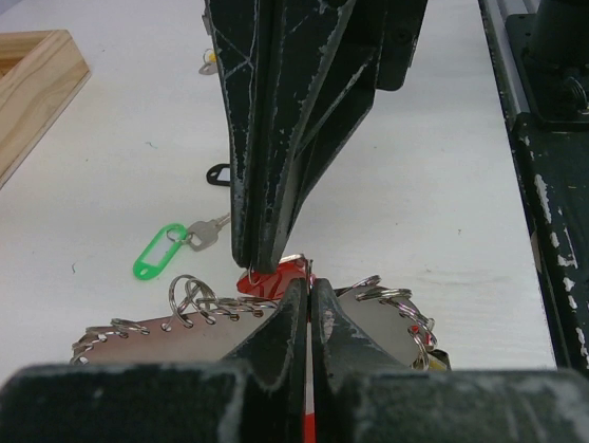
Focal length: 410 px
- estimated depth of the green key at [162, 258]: 29 cm
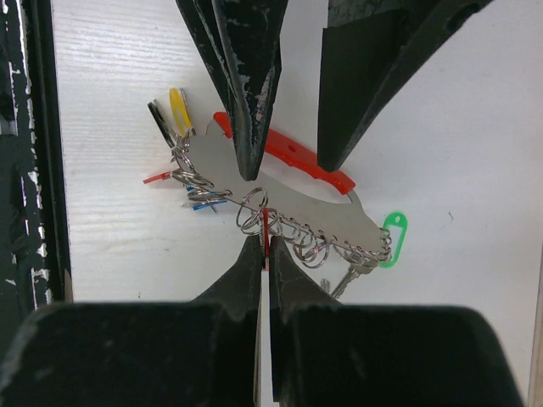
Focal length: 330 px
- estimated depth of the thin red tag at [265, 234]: 14 cm
